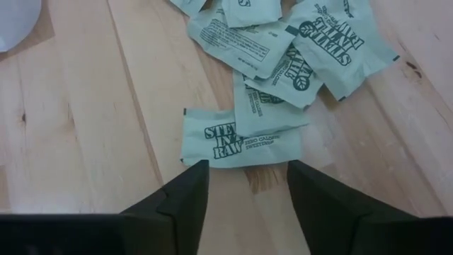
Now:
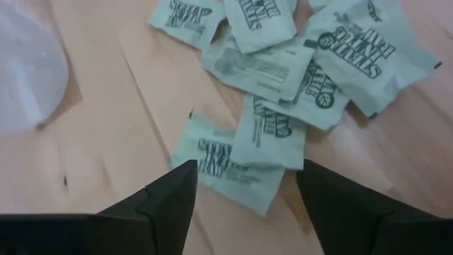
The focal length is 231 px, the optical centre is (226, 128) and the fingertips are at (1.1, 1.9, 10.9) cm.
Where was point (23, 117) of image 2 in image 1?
out of view
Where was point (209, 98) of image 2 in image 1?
[190, 62]
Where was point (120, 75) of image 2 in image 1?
[101, 22]
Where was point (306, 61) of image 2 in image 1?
[286, 45]
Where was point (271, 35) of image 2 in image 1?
[258, 15]
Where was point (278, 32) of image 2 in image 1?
[265, 13]
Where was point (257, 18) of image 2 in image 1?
out of view
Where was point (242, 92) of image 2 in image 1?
[223, 64]
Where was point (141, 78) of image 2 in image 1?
[123, 31]
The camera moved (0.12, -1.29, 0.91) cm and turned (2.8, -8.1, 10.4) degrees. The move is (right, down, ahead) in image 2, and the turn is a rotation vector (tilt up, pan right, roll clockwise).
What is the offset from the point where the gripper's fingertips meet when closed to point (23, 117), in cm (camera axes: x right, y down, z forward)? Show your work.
In image 1: out of view, so can't triangulate
Depth ~ 16.0 cm
Right of the camera ~ -14.2 cm
Down from the camera ~ -0.7 cm
From the fingertips = (right, down, depth) - fingertips = (-14.2, -0.7, 16.0) - (1.1, 1.9, 10.9) = (-15.3, -2.6, 5.1) cm
Would the fingertips close on that exact spot? no
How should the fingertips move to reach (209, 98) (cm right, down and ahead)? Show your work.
In image 1: (190, 62)
Lens distortion: small
With the camera's turn undone = (190, 62) rotated by (-2.8, 8.1, -10.4) degrees = (213, 79)
Shift in y = 79 - 98 = -19 px
Pixels from centre = 79 - 128 = -49 px
Depth = (focal length * move down - pixels from centre * move ahead) / shift = (231 * (-1.29) - (-49) * 0.91) / (-19) = (-297.99 - (-44.59)) / (-19) = -253.4 / (-19) = 13.3 cm
Right of the camera = (x - centre x) * depth / focal length = (209 - 226) * 13.3 / 231 = -1.0 cm
Down from the camera = (y - centre y) * depth / focal length = (98 - 128) * 13.3 / 231 = -1.7 cm
From the fingertips = (right, down, depth) - fingertips = (-1.0, -1.7, 13.3) - (1.1, 1.9, 10.9) = (-2.1, -3.6, 2.4) cm
Would the fingertips close on that exact spot? no
